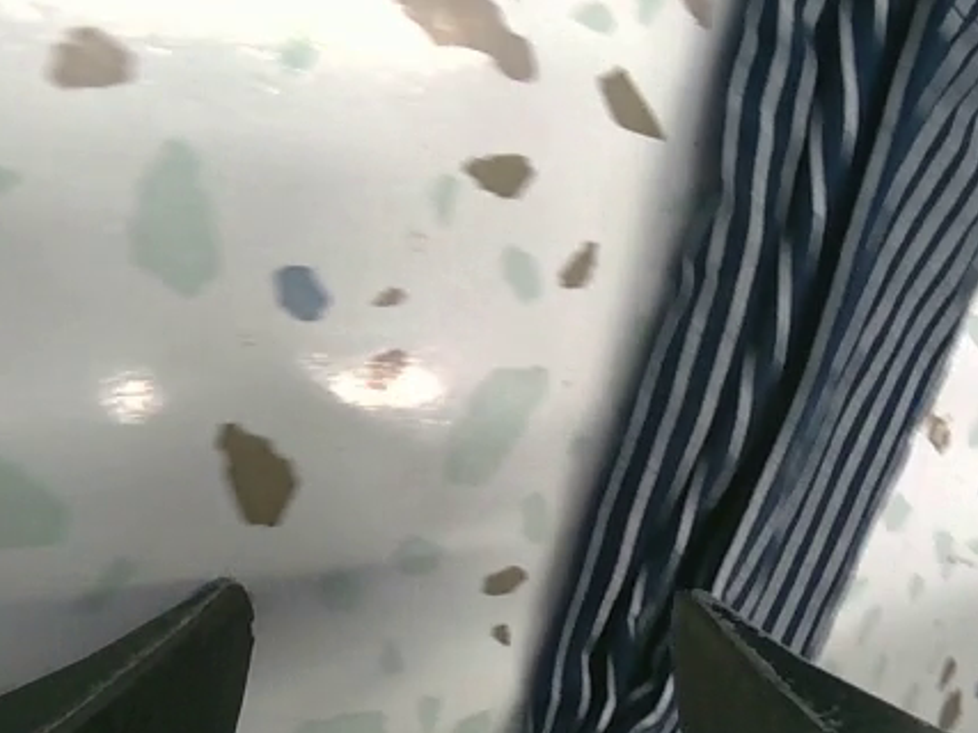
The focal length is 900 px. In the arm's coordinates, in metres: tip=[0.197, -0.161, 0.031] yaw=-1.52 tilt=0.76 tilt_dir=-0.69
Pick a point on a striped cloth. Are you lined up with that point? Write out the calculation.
Striped cloth: at (908, 62)
Spot straight below the gripper: (392, 558)
Gap right in the image ≈ 0.105 m
Gap up in the image ≈ 0.091 m
Image right, in the arm's axes = (cos(yaw), sin(yaw)) = (cos(-1.52), sin(-1.52)) = (0.051, -0.999)
Image up, in the arm's axes = (-sin(yaw), cos(yaw)) = (0.999, 0.051)
Move = gap right × image right + gap up × image up = 0.105 × (0.051, -0.999) + 0.091 × (0.999, 0.051) = (0.096, -0.100) m
Goal = tip + move = (0.197, -0.161) + (0.096, -0.100) = (0.293, -0.261) m
Length of the move = √(0.096² + (-0.100)²) = 0.139 m
Lined up (within 0.02 m)? 0.139 ≥ 0.02, so no
